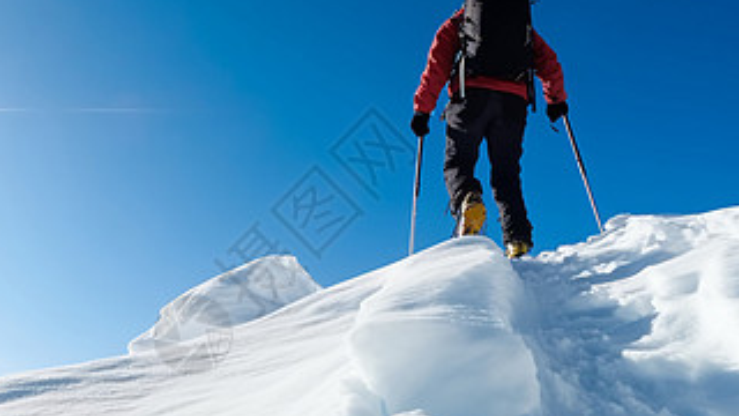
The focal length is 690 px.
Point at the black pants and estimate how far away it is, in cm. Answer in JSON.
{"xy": [502, 151], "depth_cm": 406.1}
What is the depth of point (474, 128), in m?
4.029
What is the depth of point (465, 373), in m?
1.667
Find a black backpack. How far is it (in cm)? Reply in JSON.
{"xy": [497, 26], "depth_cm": 401.8}
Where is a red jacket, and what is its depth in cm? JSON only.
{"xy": [446, 61], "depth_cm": 426.4}
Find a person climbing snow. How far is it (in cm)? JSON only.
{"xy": [488, 98], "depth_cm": 403.4}
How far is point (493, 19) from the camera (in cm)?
401.8
